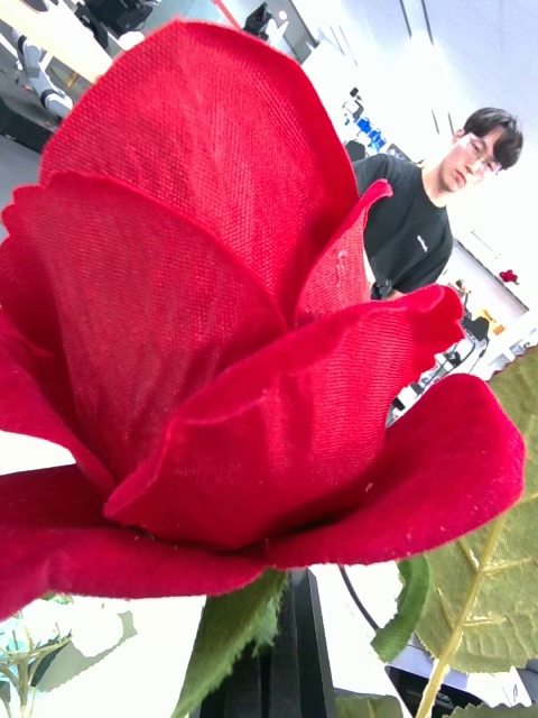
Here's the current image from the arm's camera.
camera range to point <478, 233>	442 centimetres
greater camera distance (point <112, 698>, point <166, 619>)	point <166, 619>
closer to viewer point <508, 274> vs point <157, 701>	point <157, 701>
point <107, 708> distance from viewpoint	38 centimetres
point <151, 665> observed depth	44 centimetres
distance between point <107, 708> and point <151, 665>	6 centimetres
